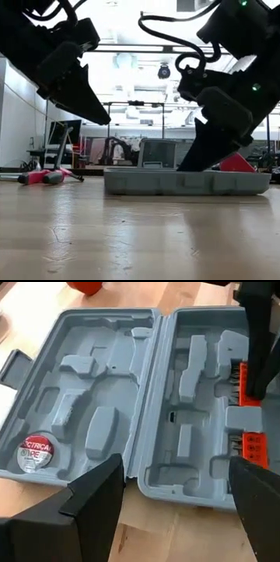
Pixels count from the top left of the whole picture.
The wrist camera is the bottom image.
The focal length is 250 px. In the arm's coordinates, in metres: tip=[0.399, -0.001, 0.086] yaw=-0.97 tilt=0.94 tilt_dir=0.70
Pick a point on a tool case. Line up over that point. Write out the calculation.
Tool case: at (159, 399)
Spot straight below the gripper: (183, 517)
Gap right in the image ≈ -0.014 m
Gap up in the image ≈ 0.096 m
Image right, in the arm's axes = (cos(yaw), sin(yaw)) = (cos(-0.97), sin(-0.97)) = (0.565, -0.825)
Image up, in the arm's axes = (-sin(yaw), cos(yaw)) = (0.825, 0.565)
Move = gap right · image right + gap up · image up = -0.014 · (0.565, -0.825) + 0.096 · (0.825, 0.565) = (0.071, 0.066) m
New position = tip + move = (0.399, -0.001) + (0.071, 0.066) = (0.470, 0.065) m
Distance to move = √(0.071² + 0.066²) = 0.097 m
Lined up already (within 0.02 m)? 0.097 ≥ 0.02, so no
